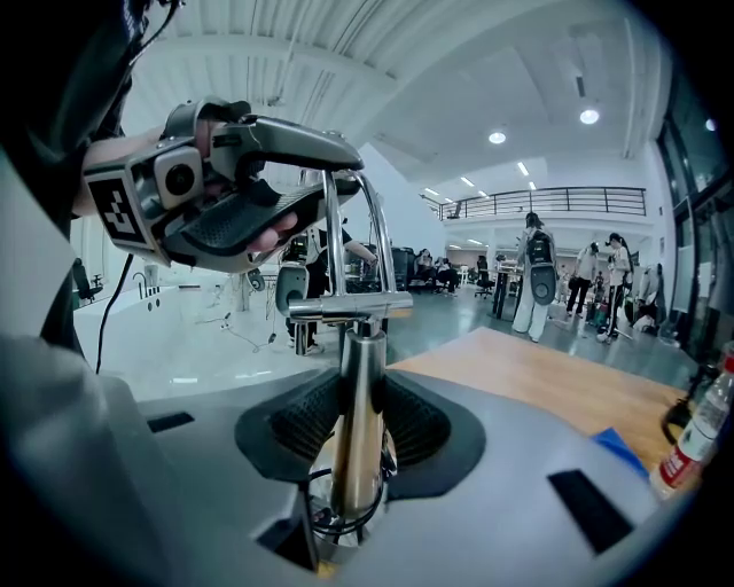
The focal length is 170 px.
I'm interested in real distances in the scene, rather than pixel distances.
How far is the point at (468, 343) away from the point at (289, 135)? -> It comes to 0.721 metres.
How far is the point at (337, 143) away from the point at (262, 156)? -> It comes to 0.054 metres.
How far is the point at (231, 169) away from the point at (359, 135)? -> It comes to 2.526 metres.
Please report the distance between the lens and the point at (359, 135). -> 1.789 metres, roughly.
